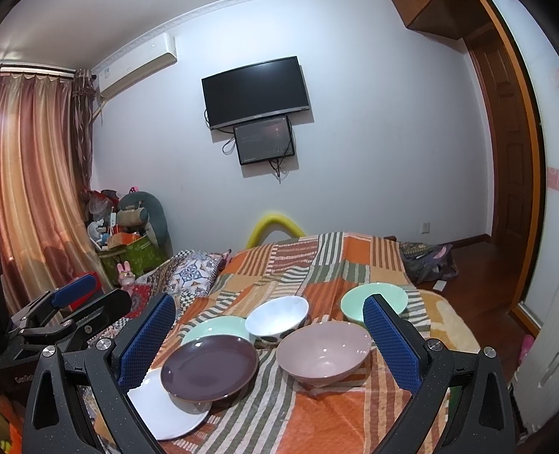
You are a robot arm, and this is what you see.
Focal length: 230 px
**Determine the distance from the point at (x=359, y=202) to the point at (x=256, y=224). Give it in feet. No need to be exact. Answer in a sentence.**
The point at (x=256, y=224) lies at a distance from the point at (x=359, y=202) of about 3 feet.

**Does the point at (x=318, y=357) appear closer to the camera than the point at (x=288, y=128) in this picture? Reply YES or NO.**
YES

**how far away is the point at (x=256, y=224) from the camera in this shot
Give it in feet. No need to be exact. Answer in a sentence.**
Along the camera's viewing axis, the point at (x=256, y=224) is 6 feet out.

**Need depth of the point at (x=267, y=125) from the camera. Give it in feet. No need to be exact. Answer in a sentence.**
The camera sees the point at (x=267, y=125) at a depth of 5 feet.

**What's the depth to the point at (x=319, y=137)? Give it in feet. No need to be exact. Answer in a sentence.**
The camera sees the point at (x=319, y=137) at a depth of 5 feet.

